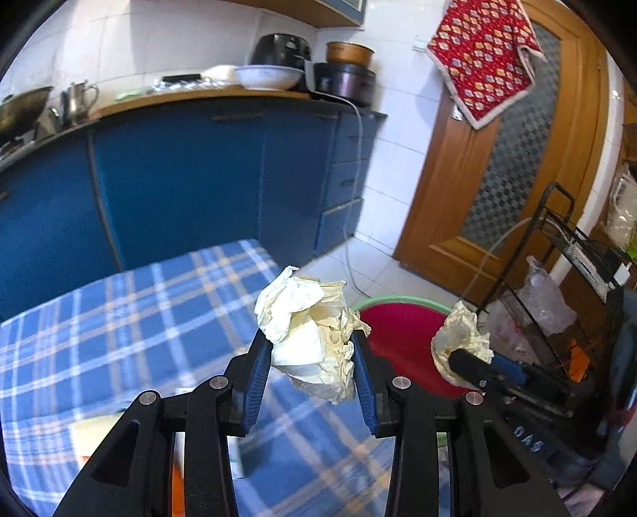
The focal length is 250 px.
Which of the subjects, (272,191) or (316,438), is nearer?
(316,438)

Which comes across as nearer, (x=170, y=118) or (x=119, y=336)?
(x=119, y=336)

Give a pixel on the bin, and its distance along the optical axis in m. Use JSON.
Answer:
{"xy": [402, 330], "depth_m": 0.420}

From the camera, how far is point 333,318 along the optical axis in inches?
4.62

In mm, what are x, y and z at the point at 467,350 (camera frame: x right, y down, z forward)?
(113, 58, 148)

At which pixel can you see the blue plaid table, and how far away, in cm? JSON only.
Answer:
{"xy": [120, 318], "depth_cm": 24.6}

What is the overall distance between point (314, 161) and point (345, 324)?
88.0 centimetres

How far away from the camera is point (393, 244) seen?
142.7cm

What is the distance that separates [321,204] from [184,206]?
25.64 inches

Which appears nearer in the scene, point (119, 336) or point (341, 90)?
point (119, 336)

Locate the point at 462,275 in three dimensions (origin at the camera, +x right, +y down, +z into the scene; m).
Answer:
(0.798, 0.023, 1.135)

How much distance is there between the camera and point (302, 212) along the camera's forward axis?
100.0 cm

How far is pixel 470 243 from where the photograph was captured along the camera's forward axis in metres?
1.058

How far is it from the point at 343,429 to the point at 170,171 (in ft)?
1.928

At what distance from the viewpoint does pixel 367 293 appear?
46.36 inches

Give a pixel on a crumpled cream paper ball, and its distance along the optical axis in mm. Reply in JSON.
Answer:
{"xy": [315, 334], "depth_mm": 106}

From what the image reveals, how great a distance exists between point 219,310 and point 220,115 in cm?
48.5

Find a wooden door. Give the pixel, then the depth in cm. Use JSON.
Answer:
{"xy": [498, 179], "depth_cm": 83.5}

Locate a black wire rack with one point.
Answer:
(587, 264)

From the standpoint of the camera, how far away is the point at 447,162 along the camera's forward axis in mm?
934

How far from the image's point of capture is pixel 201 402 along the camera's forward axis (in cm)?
6.1

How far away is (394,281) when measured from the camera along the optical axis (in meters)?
1.269
